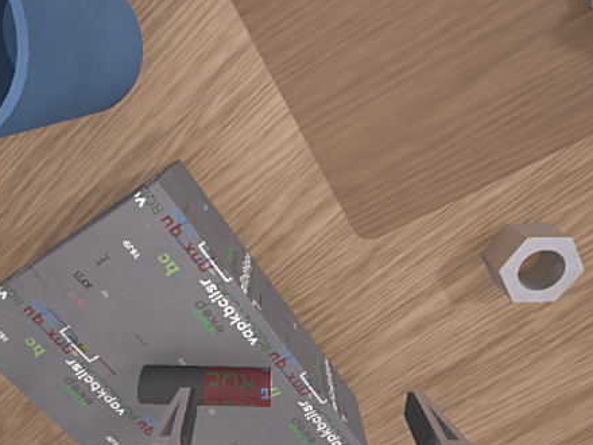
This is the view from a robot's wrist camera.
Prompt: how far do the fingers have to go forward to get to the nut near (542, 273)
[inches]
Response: Approximately 3 in.

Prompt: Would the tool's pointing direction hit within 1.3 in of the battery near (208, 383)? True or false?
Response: false

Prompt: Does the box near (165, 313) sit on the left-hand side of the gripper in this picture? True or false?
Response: true

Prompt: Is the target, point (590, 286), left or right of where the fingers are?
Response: My answer: right.

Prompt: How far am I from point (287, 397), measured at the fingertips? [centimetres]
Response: 8 cm from the fingertips.

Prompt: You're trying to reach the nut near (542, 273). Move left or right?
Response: Easy: right.

